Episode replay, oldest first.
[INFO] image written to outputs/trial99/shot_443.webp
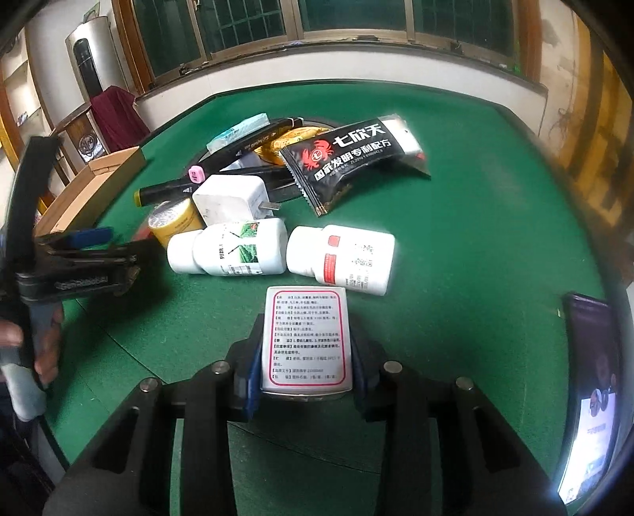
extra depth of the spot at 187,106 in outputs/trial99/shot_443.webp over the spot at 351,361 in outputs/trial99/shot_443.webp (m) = 1.162
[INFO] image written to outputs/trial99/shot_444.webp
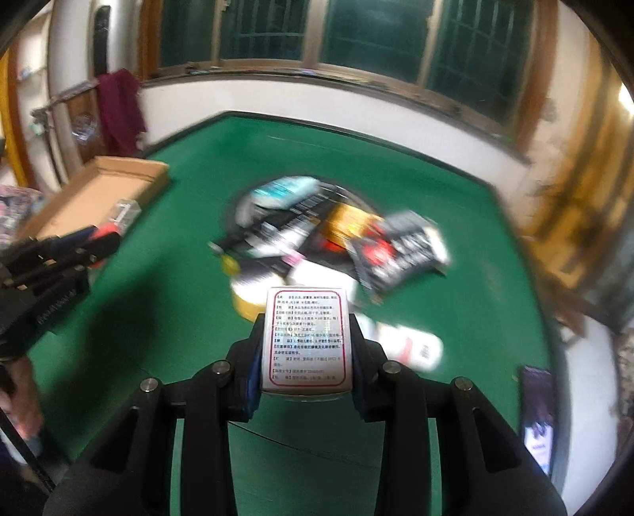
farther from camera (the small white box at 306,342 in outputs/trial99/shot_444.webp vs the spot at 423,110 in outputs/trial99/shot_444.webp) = spot at 423,110 in outputs/trial99/shot_444.webp
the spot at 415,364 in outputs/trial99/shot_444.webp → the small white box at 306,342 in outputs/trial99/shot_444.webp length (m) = 0.122
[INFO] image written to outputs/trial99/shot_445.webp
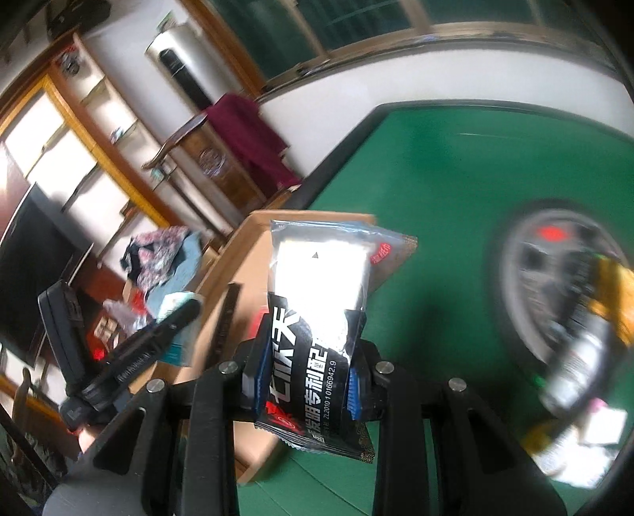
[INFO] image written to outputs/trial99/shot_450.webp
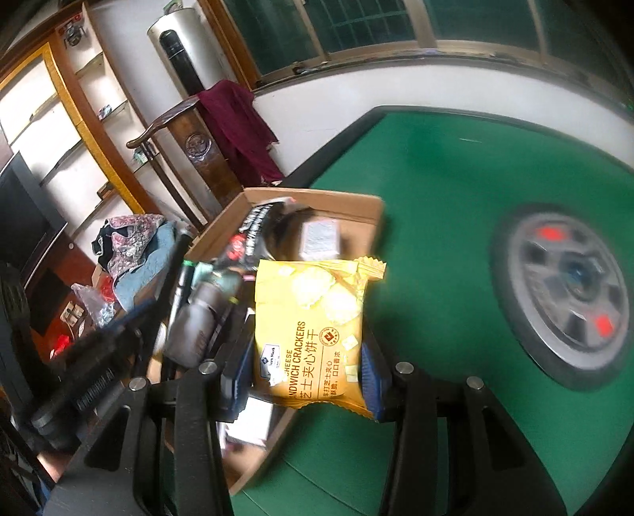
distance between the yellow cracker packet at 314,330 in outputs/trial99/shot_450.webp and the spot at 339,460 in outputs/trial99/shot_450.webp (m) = 0.118
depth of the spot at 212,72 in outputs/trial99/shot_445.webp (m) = 1.123
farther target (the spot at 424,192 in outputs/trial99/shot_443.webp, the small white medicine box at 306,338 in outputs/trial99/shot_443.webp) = spot at 424,192 in outputs/trial99/shot_443.webp
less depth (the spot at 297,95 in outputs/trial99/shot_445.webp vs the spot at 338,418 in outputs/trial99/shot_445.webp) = spot at 338,418 in outputs/trial99/shot_445.webp
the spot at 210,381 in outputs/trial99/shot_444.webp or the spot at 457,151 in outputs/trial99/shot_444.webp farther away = spot at 457,151 in outputs/trial99/shot_444.webp
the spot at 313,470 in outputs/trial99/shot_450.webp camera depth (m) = 0.129
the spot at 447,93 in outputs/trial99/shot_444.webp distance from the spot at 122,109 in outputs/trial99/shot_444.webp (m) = 1.499
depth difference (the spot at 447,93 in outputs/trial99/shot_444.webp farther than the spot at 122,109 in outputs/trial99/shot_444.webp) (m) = 0.229
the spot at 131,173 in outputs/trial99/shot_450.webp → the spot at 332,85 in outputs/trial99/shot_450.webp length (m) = 1.317
